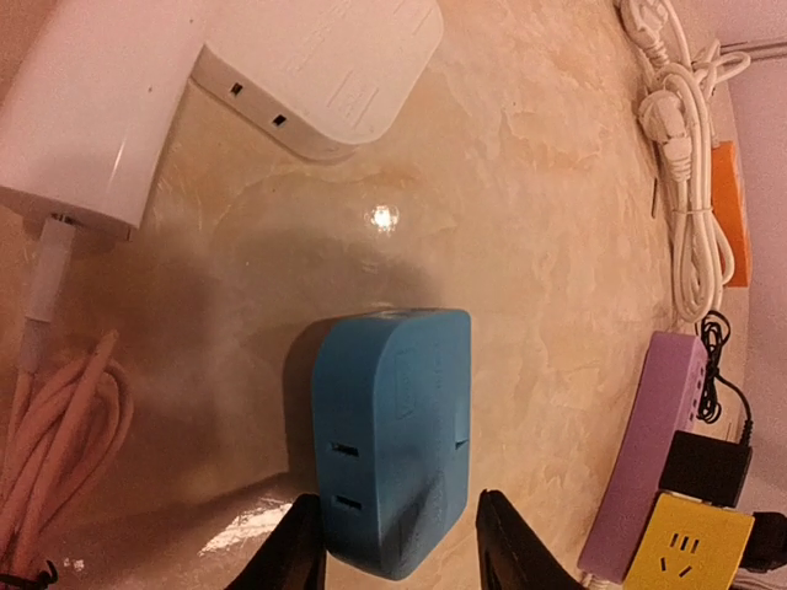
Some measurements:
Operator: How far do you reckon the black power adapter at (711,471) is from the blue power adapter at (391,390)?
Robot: I get 0.207 meters.
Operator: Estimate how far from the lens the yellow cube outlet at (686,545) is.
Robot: Depth: 0.164 meters.
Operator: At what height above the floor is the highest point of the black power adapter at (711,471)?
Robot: It reaches 0.076 meters.
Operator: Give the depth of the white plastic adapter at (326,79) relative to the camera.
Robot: It's roughly 0.090 meters from the lens.
